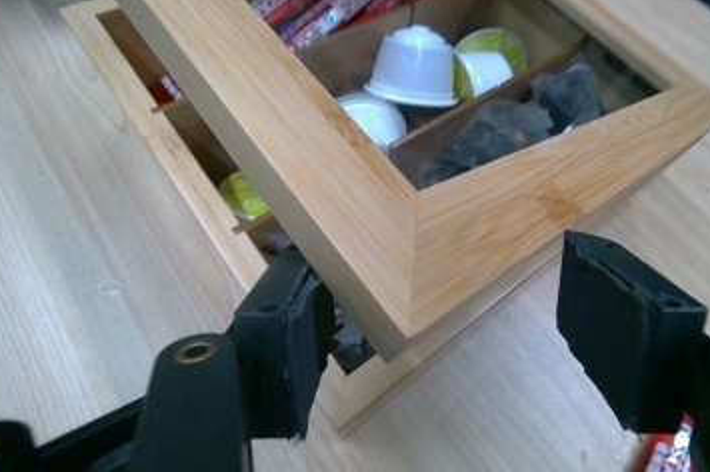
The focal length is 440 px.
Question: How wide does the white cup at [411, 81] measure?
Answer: 4.2 cm

